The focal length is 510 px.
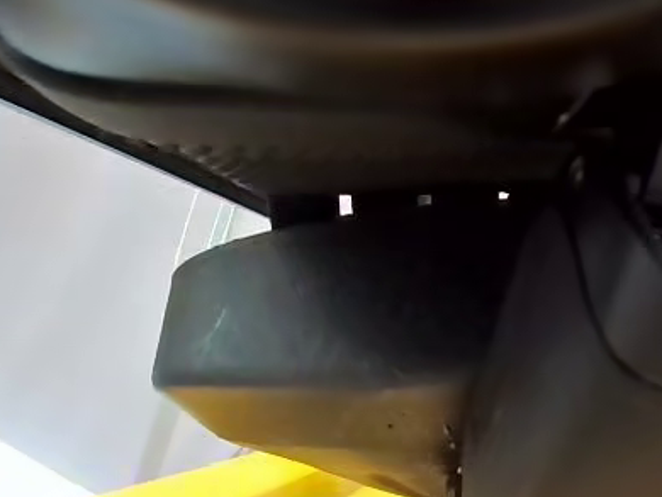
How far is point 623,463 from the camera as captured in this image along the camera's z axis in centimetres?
5.7

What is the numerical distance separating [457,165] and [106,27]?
42 mm

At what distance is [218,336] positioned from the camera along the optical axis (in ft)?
0.338

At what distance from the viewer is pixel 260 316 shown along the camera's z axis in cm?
9.9

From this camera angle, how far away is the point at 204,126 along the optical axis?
6.9 centimetres

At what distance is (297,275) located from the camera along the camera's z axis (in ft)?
0.321

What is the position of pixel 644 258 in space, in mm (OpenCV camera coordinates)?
(33, 1, 49)

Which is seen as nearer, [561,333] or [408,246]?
[561,333]

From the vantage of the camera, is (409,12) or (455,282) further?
(455,282)

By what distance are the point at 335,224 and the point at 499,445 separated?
0.048 m

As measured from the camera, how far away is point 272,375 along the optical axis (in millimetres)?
95

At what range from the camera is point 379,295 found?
0.088 m

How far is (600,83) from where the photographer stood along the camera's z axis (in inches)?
2.08

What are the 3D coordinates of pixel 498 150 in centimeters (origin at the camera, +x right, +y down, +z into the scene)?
(2.1, -1.3, 6.4)

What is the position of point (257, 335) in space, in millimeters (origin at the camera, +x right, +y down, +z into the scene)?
(-13, 16, 98)

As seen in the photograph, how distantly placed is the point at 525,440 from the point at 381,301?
0.033 meters

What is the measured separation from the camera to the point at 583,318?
0.056 meters

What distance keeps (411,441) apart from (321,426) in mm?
17
